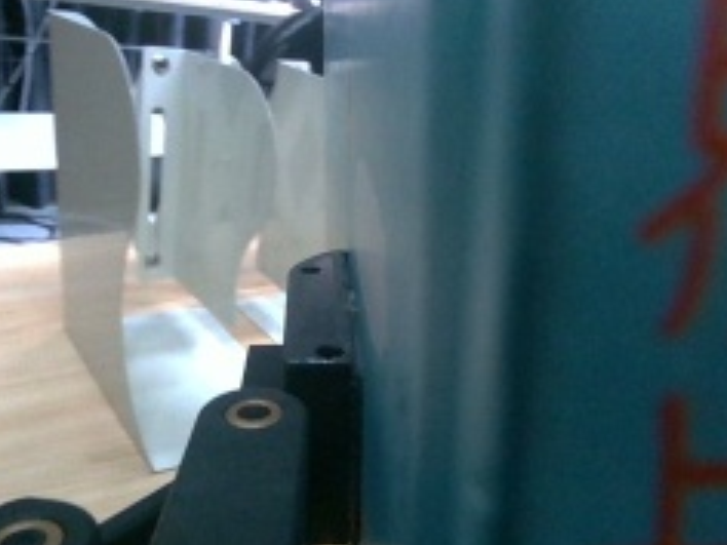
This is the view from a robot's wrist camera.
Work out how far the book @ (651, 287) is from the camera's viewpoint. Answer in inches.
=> 1.7 inches.
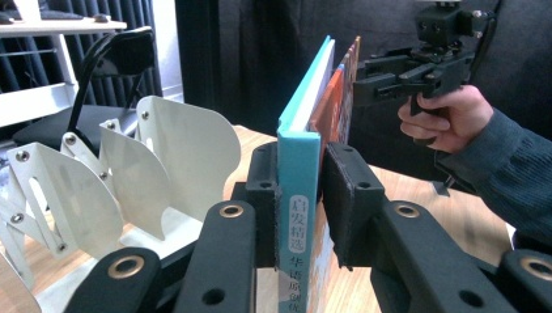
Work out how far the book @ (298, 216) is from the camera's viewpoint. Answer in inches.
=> 3.2 inches.
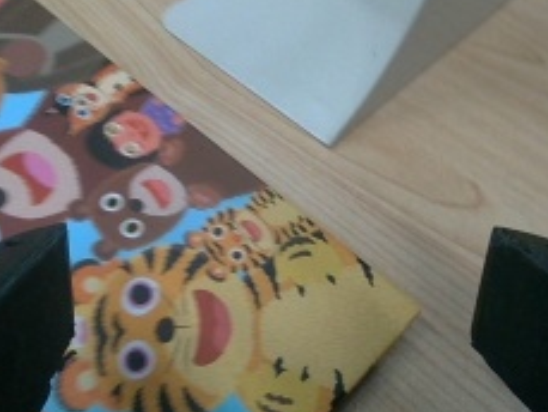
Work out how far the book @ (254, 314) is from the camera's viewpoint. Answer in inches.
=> 4.7 inches.
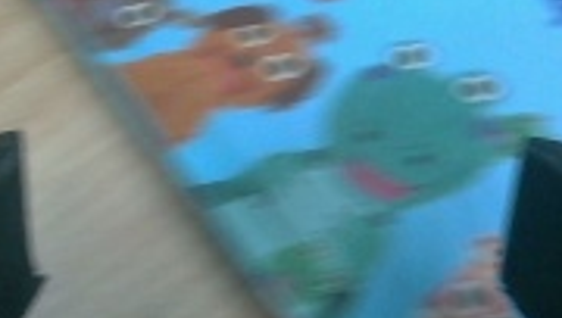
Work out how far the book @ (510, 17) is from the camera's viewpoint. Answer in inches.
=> 5.9 inches.
